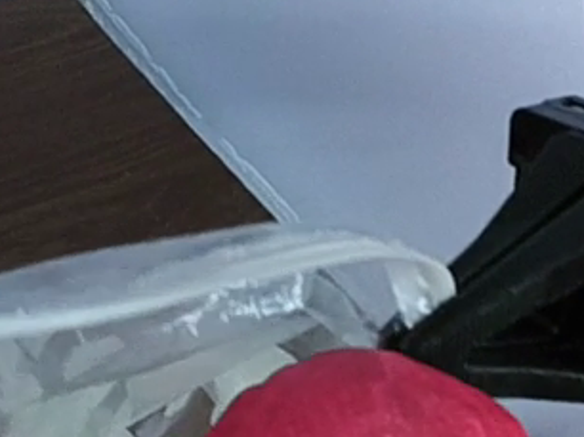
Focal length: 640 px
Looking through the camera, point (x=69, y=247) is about 16 inches away.
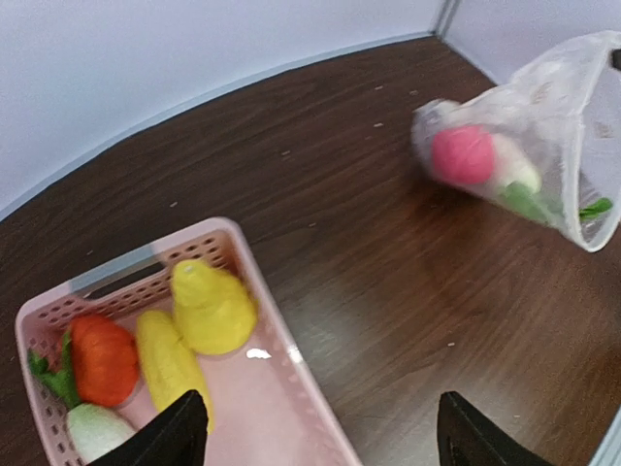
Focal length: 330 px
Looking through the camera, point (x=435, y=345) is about 12 inches away.
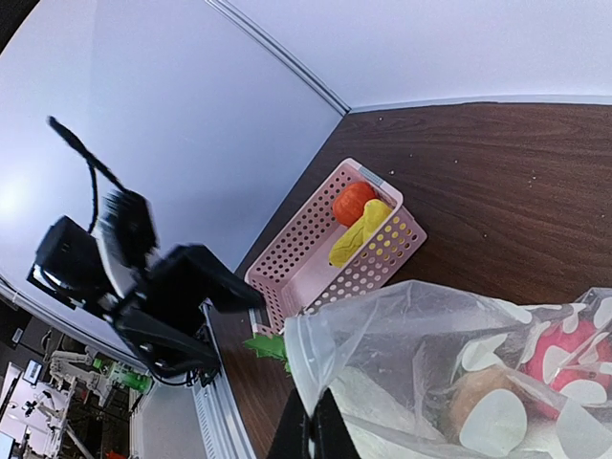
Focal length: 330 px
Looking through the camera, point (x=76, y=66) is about 24 inches away.
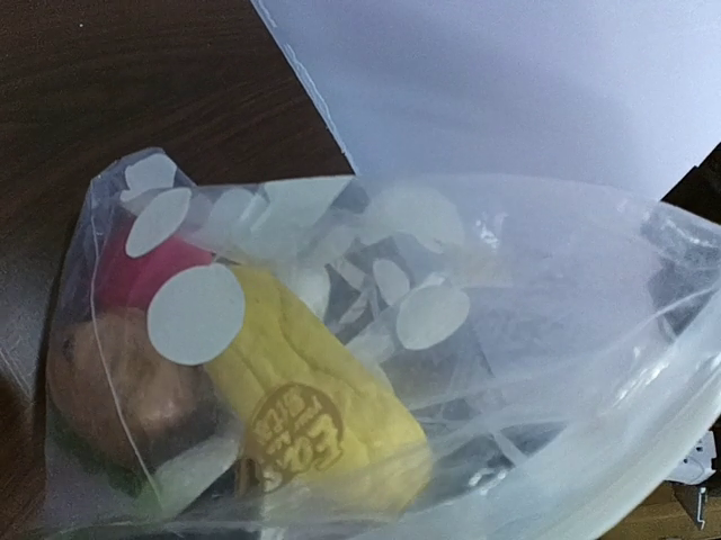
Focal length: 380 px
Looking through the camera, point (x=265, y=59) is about 13 inches away.
